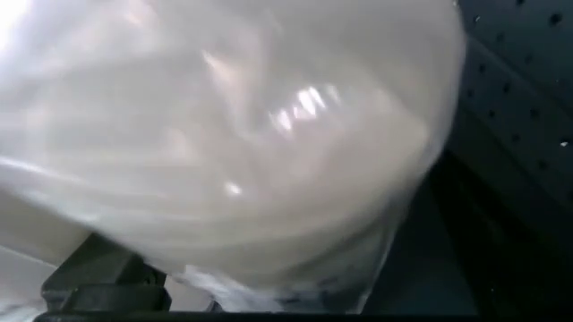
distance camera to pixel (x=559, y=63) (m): 0.173
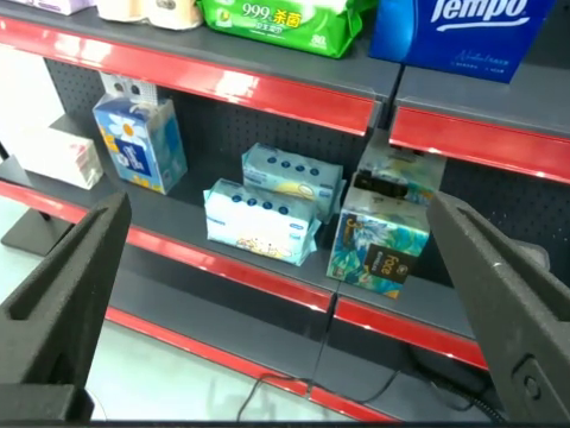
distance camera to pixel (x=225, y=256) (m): 0.732
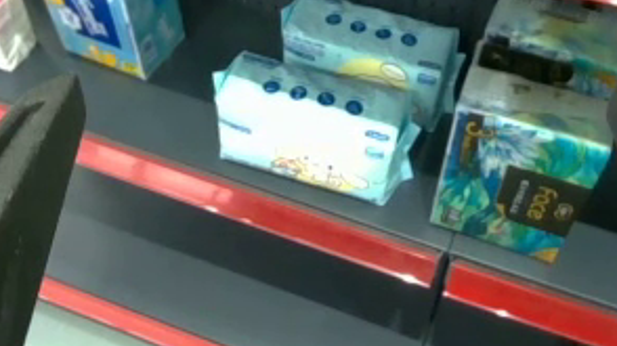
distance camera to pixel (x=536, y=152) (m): 0.588
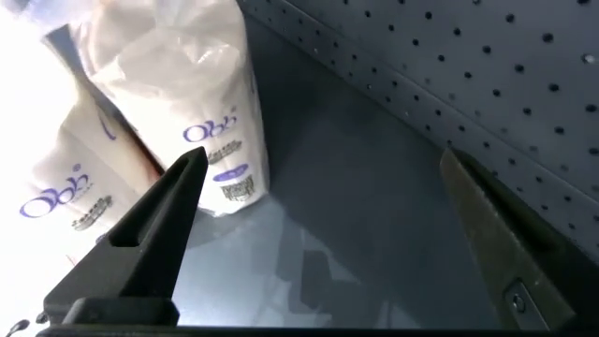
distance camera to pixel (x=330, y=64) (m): 0.346
